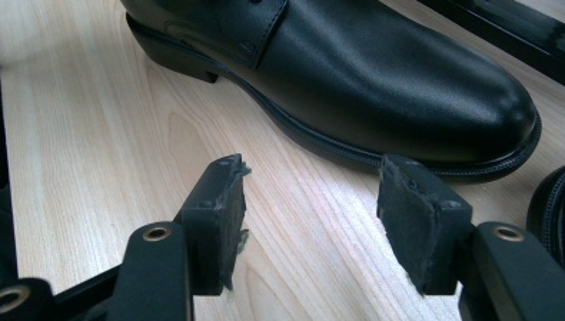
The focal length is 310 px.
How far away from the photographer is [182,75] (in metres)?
0.25

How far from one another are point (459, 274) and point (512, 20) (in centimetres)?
20.4

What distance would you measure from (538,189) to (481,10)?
0.14 metres

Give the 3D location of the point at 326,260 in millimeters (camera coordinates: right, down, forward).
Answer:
(23, 52, 162)

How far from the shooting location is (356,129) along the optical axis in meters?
0.16

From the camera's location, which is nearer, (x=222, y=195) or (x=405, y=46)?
(x=222, y=195)

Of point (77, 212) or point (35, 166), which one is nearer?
point (77, 212)

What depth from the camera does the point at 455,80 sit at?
14.7 cm

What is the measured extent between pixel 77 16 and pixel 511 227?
387 millimetres

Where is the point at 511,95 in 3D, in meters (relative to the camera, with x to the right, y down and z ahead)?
(0.107, -0.030, 0.143)

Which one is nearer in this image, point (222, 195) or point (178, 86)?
point (222, 195)

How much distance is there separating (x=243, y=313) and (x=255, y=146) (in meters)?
0.10

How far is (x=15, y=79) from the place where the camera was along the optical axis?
28.3 cm

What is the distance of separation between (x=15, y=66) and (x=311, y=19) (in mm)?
297

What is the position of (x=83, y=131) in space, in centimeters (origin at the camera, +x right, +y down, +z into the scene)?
(-15.2, -2.2, 23.8)

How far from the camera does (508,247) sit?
0.204 ft

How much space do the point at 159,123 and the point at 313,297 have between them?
15.9 cm

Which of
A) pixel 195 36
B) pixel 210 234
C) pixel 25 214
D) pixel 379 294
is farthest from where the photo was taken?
pixel 25 214

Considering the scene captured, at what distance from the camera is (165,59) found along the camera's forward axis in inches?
9.44

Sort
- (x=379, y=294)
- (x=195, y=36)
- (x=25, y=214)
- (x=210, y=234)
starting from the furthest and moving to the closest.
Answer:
1. (x=25, y=214)
2. (x=195, y=36)
3. (x=379, y=294)
4. (x=210, y=234)

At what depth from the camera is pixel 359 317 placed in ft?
0.48

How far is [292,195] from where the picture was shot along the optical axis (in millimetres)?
182

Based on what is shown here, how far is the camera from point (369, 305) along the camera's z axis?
0.15m
